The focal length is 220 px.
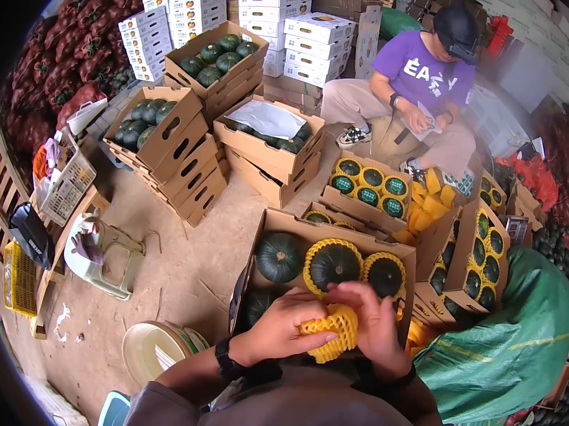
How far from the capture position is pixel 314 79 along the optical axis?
994mm

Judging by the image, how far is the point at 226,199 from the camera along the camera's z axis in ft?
3.179

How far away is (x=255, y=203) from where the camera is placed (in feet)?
3.037

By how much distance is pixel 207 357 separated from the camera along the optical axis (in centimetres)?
24.4

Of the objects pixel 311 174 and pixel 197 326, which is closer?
pixel 197 326

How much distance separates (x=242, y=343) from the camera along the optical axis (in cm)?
24.5

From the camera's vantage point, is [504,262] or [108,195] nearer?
[504,262]

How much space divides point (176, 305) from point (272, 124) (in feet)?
2.528

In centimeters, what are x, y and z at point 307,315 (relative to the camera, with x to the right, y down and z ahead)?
(2.4, 11.7, 22.7)

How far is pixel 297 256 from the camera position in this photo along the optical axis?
41.8 cm

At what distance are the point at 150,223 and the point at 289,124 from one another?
29.91 inches

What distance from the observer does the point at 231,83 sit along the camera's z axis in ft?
2.268

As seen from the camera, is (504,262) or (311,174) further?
(311,174)

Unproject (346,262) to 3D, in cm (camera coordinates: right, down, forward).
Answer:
(12.3, 9.9, 41.8)

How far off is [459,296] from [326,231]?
0.493 metres

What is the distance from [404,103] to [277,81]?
2.601ft

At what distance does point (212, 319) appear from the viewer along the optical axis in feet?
2.313

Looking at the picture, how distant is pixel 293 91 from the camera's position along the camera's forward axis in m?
1.154

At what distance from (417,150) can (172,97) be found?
1.229m

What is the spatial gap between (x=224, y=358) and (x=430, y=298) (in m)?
0.596

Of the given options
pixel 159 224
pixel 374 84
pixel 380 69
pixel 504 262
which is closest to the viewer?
pixel 504 262

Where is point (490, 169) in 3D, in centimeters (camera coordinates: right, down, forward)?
(150.1, -32.3, 104.4)

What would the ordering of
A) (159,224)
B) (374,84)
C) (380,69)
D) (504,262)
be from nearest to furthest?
(504,262), (380,69), (374,84), (159,224)
